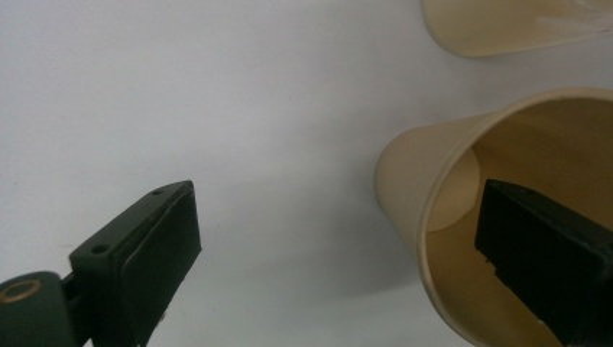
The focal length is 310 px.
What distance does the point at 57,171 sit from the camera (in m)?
0.146

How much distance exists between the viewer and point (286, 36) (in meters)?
0.142

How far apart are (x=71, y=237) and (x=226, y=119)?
9.6cm

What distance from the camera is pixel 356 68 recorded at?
14.6 centimetres

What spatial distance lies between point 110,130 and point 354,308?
0.497ft

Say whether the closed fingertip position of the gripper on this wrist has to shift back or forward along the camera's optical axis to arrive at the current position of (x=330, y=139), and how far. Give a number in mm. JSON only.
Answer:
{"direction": "forward", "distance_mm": 38}

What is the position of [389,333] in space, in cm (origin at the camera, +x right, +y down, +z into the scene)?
(4.6, 8.9, 17.3)

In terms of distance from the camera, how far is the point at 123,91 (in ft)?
0.465

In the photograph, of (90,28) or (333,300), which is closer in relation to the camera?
(90,28)

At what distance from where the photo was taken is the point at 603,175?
10.0 cm

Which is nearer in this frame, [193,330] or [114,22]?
[114,22]

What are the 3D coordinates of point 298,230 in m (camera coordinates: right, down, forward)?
(-0.004, 0.029, 0.159)

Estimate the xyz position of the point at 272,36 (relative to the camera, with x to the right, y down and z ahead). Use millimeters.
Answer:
(-15, -62, 141)

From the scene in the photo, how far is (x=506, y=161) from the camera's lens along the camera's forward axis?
0.138m

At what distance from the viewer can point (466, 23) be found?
0.401 feet

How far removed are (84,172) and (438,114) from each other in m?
0.172

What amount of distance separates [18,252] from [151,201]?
13.1 centimetres

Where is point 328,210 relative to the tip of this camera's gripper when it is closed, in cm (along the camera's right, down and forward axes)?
(0.2, 1.1, 4.4)

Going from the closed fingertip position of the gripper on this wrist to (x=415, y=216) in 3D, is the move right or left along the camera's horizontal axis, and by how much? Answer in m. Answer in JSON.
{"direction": "right", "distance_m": 0.018}

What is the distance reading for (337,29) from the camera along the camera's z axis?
5.61 inches

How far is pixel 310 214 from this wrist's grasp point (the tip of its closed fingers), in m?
0.047

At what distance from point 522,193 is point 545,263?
2.0cm

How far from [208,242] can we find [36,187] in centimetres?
8.4

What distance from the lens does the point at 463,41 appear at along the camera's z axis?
0.133 meters
